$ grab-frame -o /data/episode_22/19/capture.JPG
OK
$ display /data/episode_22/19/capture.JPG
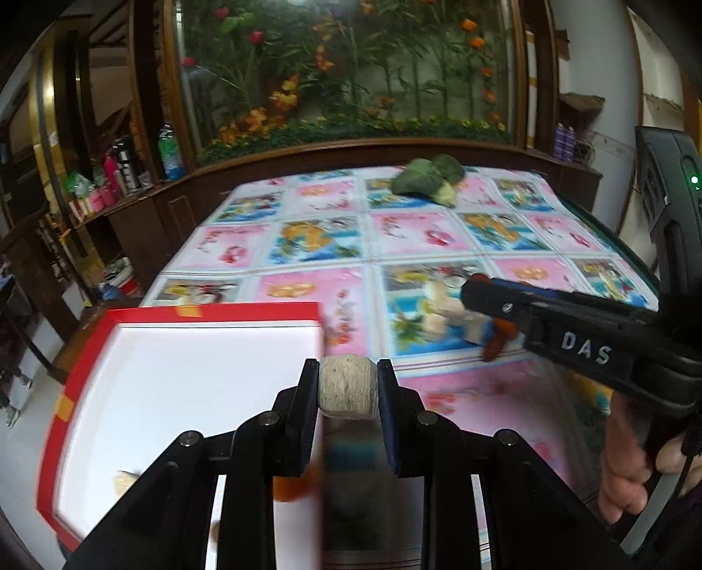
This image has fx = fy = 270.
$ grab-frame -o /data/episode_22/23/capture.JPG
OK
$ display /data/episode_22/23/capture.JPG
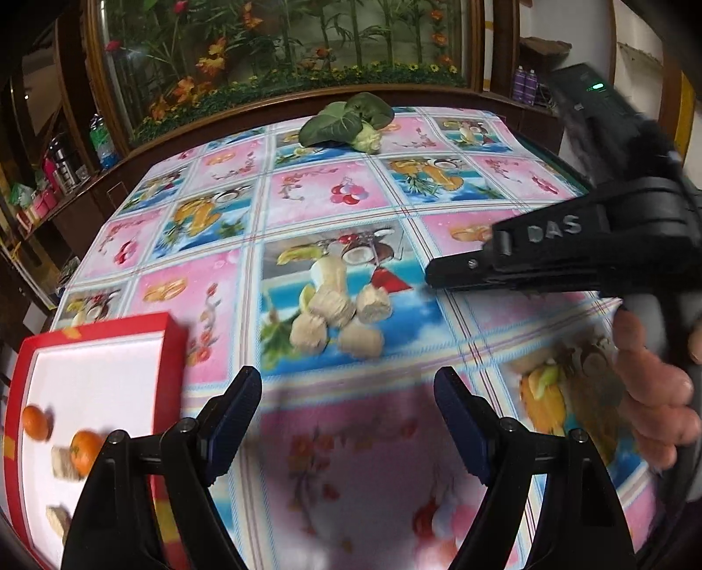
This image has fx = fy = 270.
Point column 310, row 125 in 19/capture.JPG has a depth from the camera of 109 cm.
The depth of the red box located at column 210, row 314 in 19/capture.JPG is 23 cm.
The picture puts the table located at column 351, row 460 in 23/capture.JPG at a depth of 12 cm.
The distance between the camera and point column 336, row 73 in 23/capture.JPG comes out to 87 cm.
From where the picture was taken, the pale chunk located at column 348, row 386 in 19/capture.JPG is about 11 cm away.
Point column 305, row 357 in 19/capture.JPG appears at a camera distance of 21 cm.
